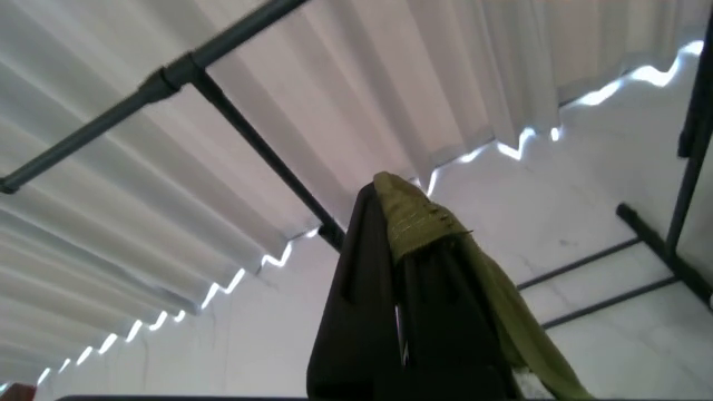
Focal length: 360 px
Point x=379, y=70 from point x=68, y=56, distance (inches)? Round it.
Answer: 37 in
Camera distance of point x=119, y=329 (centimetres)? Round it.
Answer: 191 cm
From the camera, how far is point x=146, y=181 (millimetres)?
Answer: 1385 mm
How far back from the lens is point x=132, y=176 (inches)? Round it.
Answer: 53 in
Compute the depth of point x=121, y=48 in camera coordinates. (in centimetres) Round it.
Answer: 104 cm
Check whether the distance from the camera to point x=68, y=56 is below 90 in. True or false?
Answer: true
